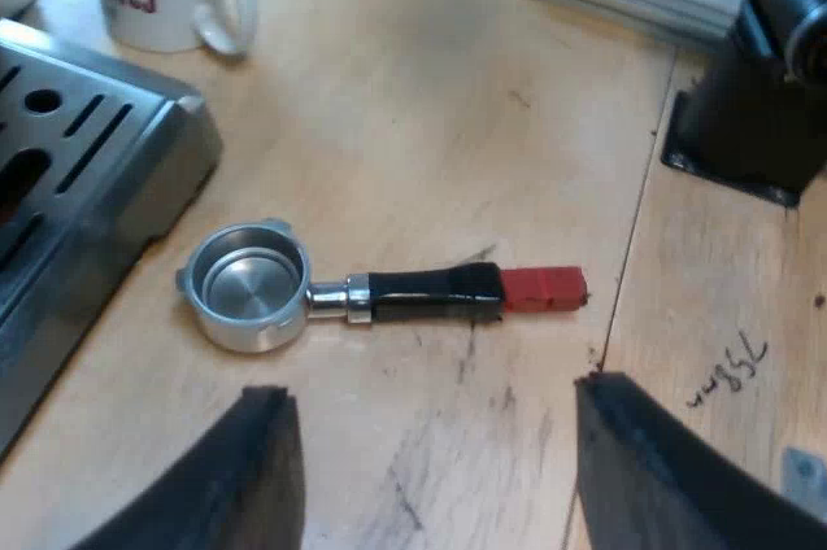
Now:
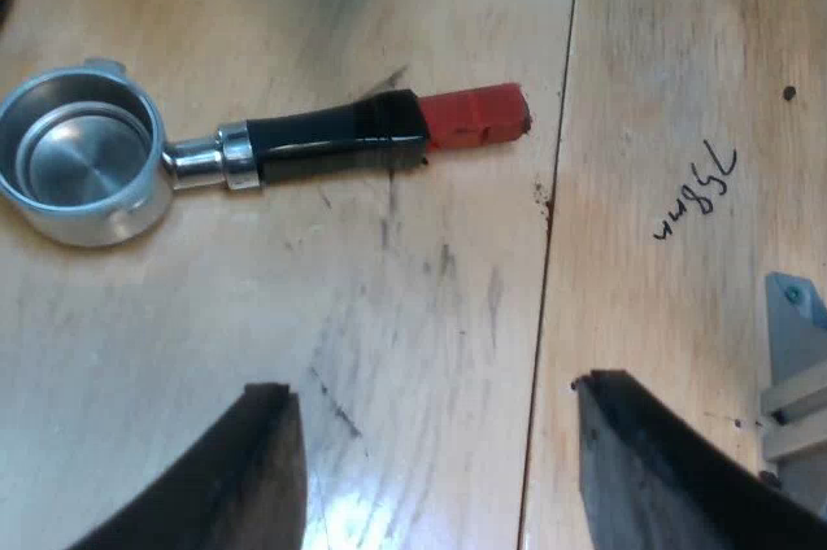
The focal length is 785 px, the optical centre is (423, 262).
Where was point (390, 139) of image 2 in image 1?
[474, 298]
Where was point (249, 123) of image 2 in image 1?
[370, 275]
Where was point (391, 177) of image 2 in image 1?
[472, 327]
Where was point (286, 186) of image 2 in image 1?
[390, 324]
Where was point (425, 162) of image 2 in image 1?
[500, 319]
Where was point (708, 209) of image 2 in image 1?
[736, 388]
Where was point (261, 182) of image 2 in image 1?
[372, 319]
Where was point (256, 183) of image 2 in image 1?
[368, 320]
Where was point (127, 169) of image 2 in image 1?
[279, 298]
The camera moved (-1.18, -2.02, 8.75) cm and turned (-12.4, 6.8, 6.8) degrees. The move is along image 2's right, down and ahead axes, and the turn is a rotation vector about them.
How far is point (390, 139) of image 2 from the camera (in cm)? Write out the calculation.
In image 1: (474, 298)
Lens distortion: small
With the camera's turn undone = (474, 298) rotated by (12.4, -6.8, -6.8) degrees = (374, 126)
Disparity in x = 374 - 390 = -16 px
Pixels from centre = 374 - 423 = -49 px
Depth = (focal length · move right - pixels from centre · move ahead) / disparity = (785 · (-1.18) - (-49) · 8.75) / (-16) = (-926.3 - (-428.75)) / (-16) = -497.55 / (-16) = 31.1 cm
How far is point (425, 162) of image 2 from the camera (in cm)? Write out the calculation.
In image 1: (500, 319)
Lens distortion: small
With the camera's turn undone = (500, 319) rotated by (12.4, -6.8, -6.8) degrees = (403, 145)
Disparity in x = 403 - 425 = -22 px
Pixels from centre = 403 - 423 = -20 px
Depth = (focal length · move right - pixels from centre · move ahead) / disparity = (785 · (-1.18) - (-20) · 8.75) / (-22) = (-926.3 - (-175)) / (-22) = -751.3 / (-22) = 34.1 cm
